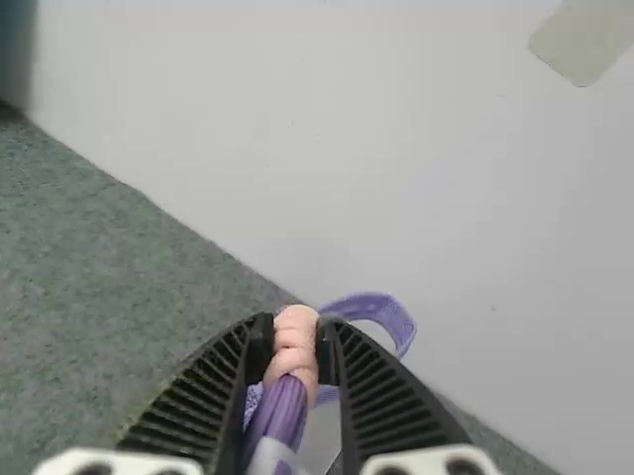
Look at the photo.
Operator: Along the optical axis, what's the offset from the spot at pixel (350, 413) to the spot at pixel (545, 429), in inches? No need to be exact. Format: JSON
Robot: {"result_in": 16}
Operator: Quick sanity check: the spot at pixel (293, 143) more than 30 inches out from the camera? Format: JSON
Robot: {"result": false}
Operator: Which sits closer to the camera, the spot at pixel (249, 77) or the spot at pixel (124, 165), in this frame? Format: JSON
Robot: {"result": "spot at pixel (249, 77)"}
